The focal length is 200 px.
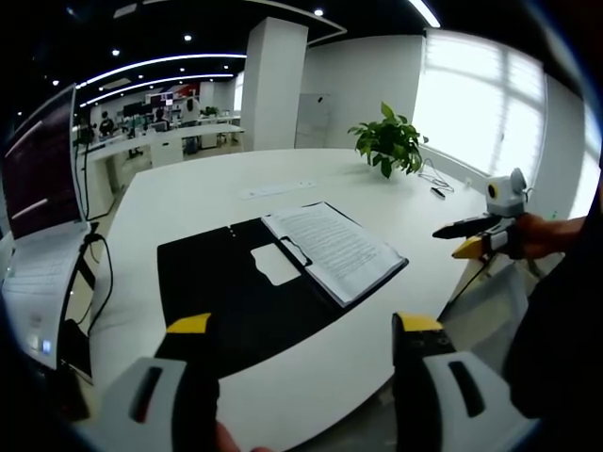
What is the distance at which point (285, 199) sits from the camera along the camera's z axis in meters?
0.612

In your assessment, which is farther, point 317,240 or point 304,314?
point 317,240

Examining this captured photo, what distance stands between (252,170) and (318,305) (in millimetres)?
676

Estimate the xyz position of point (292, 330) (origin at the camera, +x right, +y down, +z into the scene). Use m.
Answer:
(-0.016, 0.154, 0.262)

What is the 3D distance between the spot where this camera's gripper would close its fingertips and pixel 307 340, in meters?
0.173

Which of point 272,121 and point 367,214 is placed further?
point 272,121

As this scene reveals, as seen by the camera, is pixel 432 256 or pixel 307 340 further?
pixel 432 256

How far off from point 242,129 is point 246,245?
7.691 feet

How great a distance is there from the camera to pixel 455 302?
1.013ft

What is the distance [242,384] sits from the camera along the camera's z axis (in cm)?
18.2

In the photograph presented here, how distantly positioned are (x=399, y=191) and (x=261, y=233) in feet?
2.189

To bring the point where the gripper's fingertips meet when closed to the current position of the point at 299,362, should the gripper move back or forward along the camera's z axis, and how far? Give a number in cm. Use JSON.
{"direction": "forward", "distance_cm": 10.6}

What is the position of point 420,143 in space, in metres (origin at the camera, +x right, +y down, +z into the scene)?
(1.511, -1.063, 2.082)

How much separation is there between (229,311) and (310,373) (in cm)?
15.4

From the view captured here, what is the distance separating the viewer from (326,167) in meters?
0.984

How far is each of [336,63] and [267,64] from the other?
126.1 centimetres

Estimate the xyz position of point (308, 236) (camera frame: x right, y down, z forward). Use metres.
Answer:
(0.011, 0.024, 0.443)

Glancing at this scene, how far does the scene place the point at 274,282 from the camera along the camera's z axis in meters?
0.337

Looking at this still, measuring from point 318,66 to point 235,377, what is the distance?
4.100 m

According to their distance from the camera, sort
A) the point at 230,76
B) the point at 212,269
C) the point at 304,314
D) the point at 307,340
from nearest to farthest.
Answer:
the point at 307,340
the point at 304,314
the point at 212,269
the point at 230,76

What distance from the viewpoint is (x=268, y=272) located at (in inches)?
13.92

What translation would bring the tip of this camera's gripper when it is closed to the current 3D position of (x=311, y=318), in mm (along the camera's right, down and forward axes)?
(9, 85, 169)

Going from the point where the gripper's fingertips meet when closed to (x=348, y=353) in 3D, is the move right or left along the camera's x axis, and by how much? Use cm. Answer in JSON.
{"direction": "right", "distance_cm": 6.0}

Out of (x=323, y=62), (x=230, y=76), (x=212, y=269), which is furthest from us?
(x=230, y=76)

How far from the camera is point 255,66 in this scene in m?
2.128

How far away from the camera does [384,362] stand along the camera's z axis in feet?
0.727

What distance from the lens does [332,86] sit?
274.7cm
